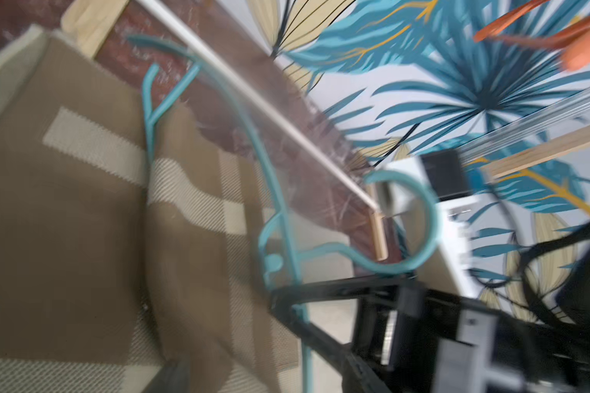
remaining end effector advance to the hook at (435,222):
3 inches
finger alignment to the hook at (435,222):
right 4 inches / up 1 inch
